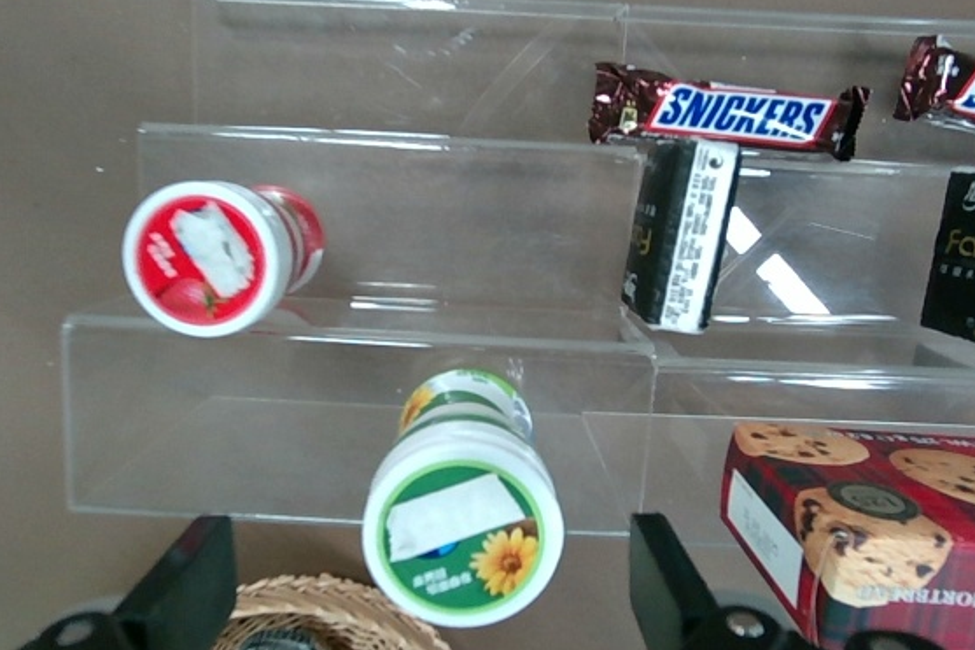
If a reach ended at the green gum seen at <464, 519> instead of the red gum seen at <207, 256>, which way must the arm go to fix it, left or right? left
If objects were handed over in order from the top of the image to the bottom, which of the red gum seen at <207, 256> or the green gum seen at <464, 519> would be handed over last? the green gum
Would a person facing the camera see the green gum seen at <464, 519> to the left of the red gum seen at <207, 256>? yes
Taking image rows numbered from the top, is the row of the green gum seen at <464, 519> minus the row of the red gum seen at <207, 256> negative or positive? positive
